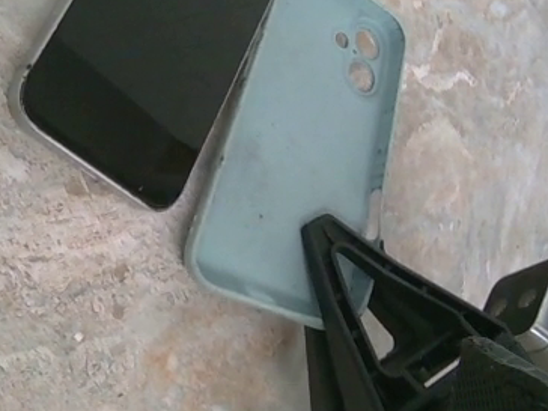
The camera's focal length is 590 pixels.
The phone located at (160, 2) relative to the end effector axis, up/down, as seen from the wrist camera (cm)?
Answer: up: 3.2
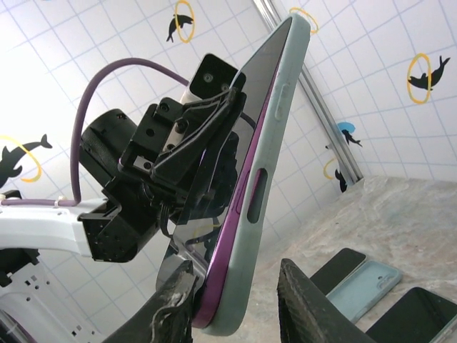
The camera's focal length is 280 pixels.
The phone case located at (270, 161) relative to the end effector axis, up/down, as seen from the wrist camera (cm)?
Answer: up: 2.9
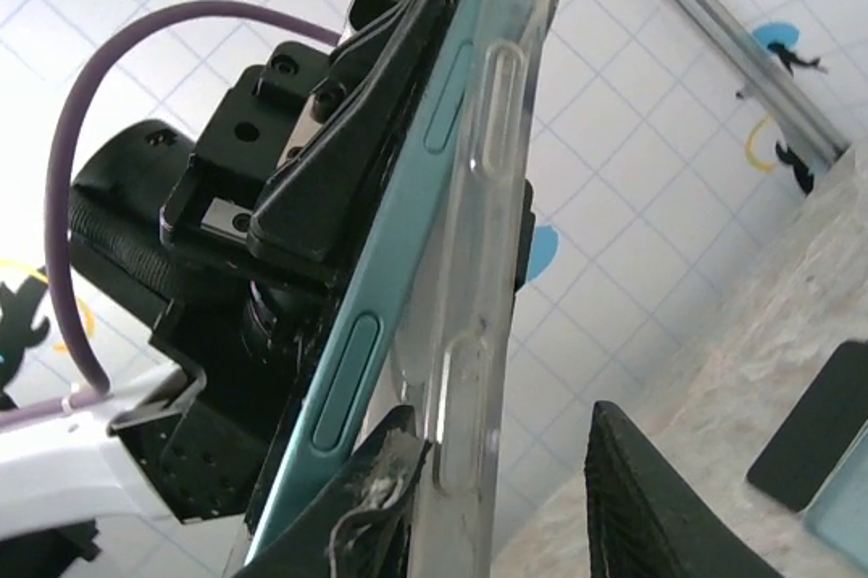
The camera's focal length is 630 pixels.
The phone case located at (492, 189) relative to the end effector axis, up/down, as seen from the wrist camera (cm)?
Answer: up: 3.1
